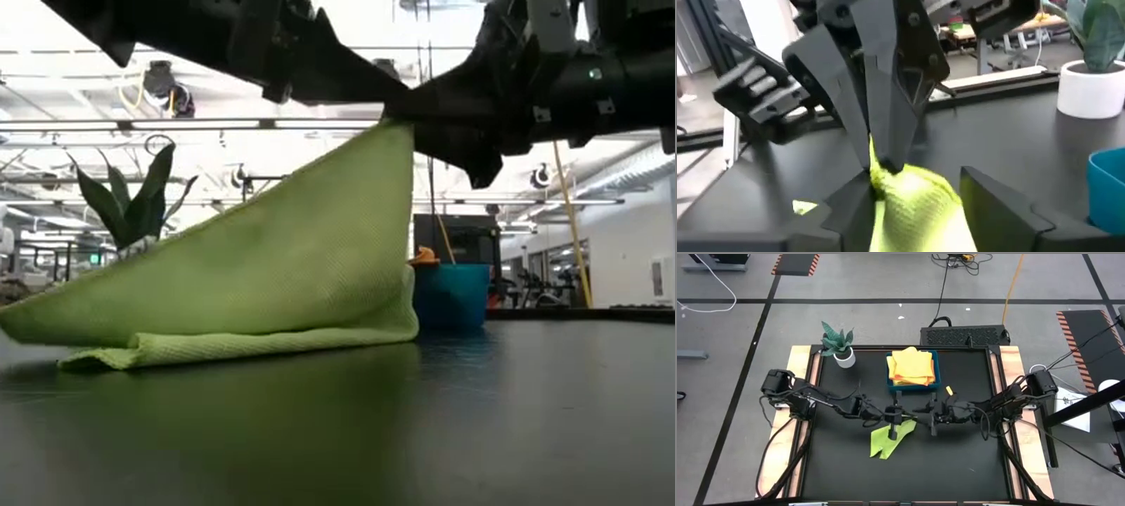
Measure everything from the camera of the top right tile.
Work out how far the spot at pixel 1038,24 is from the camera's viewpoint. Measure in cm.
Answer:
198.6 cm
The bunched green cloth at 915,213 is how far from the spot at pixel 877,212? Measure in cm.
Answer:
1.4 cm
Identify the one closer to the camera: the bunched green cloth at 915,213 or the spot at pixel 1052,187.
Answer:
the bunched green cloth at 915,213
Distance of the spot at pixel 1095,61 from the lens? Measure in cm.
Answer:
42.8 cm
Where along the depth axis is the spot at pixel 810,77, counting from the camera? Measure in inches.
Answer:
5.1 in
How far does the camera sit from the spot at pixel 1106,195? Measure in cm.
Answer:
23.0 cm
